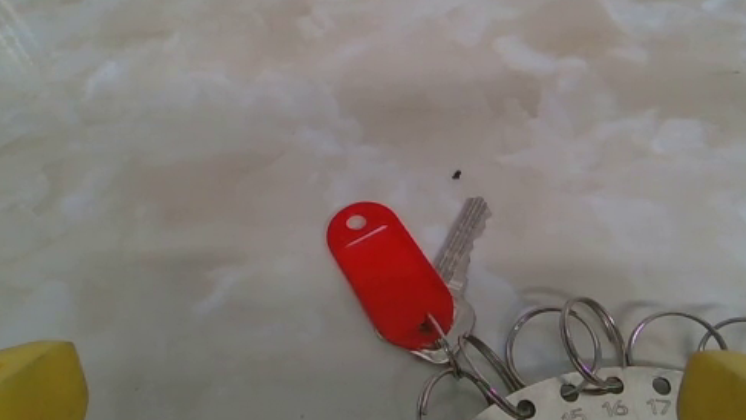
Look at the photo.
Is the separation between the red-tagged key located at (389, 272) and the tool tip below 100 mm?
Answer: Yes.
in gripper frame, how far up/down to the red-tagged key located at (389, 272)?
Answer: Down 31 mm.
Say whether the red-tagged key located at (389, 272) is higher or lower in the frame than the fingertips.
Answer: Higher.
